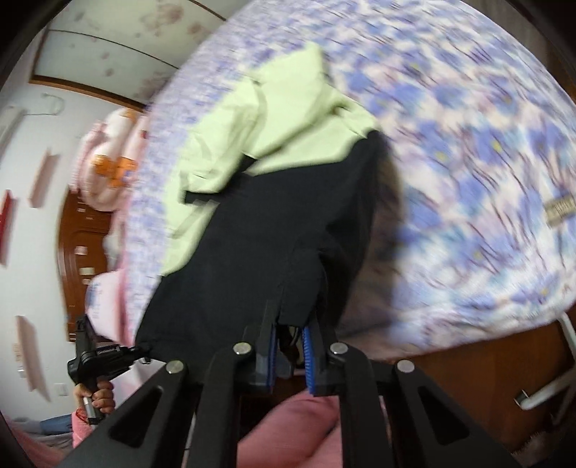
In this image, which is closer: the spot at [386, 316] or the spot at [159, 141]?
Should be the spot at [386, 316].

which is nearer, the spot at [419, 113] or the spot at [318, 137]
Going with the spot at [419, 113].

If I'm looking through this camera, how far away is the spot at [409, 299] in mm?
The camera is 205 millimetres from the spot at [409, 299].

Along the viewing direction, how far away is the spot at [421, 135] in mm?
Looks like 205 millimetres.

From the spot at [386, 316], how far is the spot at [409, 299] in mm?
About 32 millimetres, straight-line.

